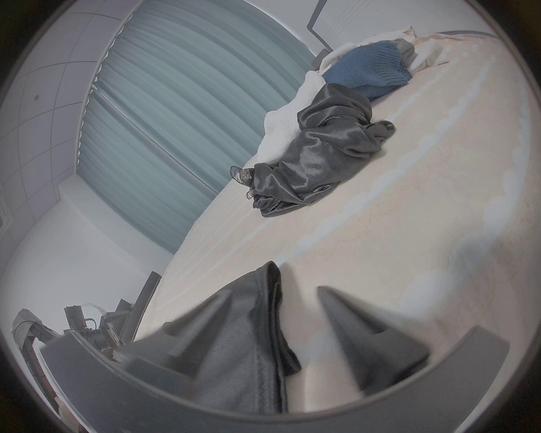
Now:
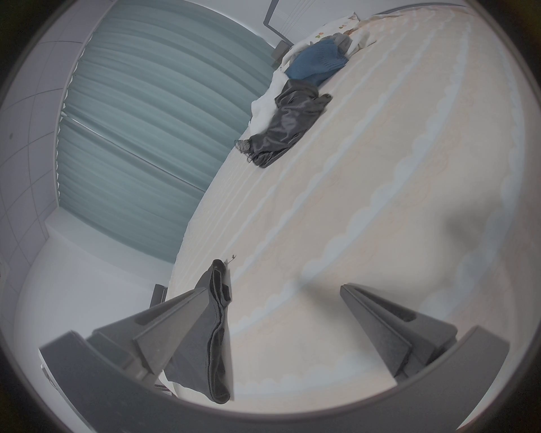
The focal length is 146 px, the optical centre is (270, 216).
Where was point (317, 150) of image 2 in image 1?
[353, 254]
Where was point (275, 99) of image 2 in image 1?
[299, 114]
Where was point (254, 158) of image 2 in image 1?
[255, 197]
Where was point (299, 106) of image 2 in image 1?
[337, 135]
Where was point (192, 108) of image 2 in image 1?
[221, 107]
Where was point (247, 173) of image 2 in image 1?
[245, 210]
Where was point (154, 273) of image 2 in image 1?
[154, 260]
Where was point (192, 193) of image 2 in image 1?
[206, 193]
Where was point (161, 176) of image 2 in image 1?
[178, 169]
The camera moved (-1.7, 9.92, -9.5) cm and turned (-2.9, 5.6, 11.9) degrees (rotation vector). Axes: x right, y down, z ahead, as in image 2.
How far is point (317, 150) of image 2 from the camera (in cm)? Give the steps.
In image 1: (353, 254)
Lens distortion: too large to triangulate
Estimated depth ≈ 18.3 cm
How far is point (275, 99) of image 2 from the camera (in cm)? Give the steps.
In image 1: (299, 114)
Lens distortion: too large to triangulate
Estimated depth ≈ 23.3 cm
